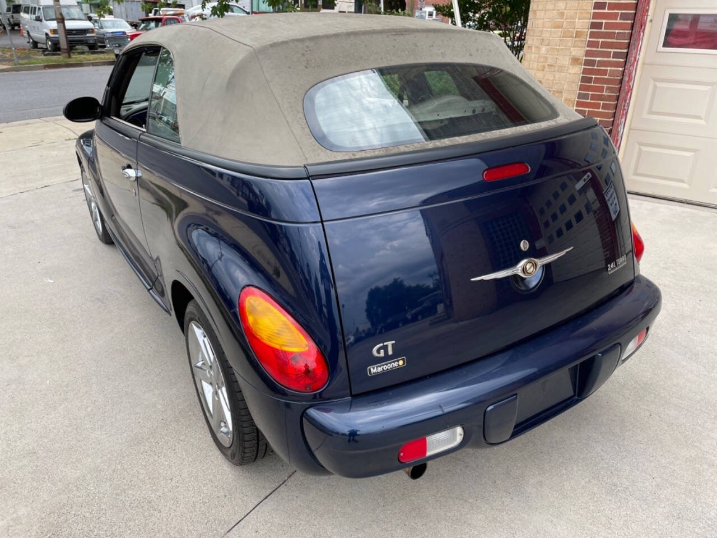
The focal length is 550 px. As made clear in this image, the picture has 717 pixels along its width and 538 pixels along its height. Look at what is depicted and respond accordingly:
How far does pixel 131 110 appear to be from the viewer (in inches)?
135

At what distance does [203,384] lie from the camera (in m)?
2.45

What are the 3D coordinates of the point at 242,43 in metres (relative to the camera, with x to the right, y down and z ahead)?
(-0.47, -0.90, 2.20)

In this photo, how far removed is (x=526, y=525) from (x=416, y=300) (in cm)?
103

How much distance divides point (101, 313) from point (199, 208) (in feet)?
6.45

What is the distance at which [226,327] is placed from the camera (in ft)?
6.17

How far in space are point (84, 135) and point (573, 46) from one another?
4672 millimetres

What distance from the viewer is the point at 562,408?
6.72 feet

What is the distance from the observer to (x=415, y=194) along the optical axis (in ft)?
5.74

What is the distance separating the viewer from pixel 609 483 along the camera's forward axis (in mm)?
2244

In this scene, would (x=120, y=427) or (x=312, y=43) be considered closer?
(x=312, y=43)

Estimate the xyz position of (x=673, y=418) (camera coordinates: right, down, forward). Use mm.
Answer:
(1497, 713, 2613)

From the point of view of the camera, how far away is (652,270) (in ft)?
13.3

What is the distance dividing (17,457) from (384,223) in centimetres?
201

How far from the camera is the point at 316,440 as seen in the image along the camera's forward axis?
171 cm

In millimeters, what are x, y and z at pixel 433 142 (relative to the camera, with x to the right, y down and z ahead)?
(270, -455, 1967)

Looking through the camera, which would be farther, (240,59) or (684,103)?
(684,103)

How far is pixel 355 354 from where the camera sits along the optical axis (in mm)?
1666

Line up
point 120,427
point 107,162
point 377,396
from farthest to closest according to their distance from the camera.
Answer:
point 107,162 > point 120,427 > point 377,396

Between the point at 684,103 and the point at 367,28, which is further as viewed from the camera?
the point at 684,103

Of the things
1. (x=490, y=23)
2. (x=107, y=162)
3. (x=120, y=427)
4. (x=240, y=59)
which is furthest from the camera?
(x=490, y=23)

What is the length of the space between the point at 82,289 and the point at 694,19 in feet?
18.8

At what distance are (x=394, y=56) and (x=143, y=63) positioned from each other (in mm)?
1653
